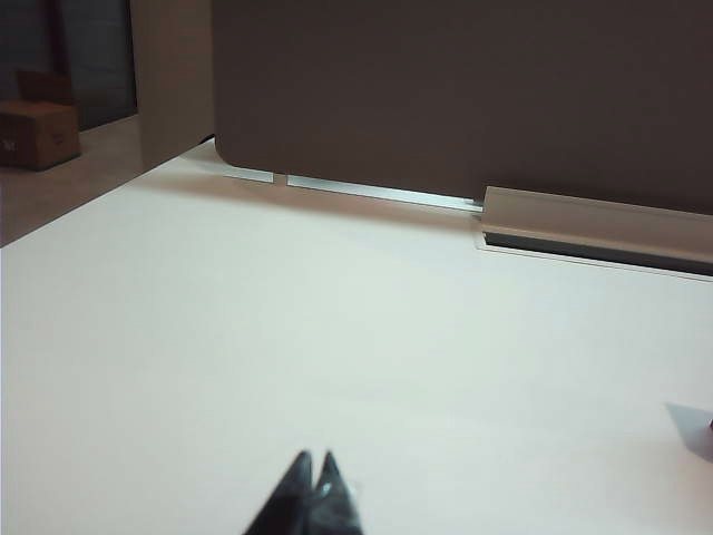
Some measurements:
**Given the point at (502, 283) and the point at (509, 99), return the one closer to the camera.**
The point at (502, 283)

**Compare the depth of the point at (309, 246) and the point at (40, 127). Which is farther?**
The point at (40, 127)

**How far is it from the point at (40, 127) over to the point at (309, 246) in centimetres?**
Roughly 269.0 centimeters

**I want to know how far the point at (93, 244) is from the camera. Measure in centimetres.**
Roughly 54.7 centimeters

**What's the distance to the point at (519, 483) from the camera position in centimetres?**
Roughly 31.4 centimeters

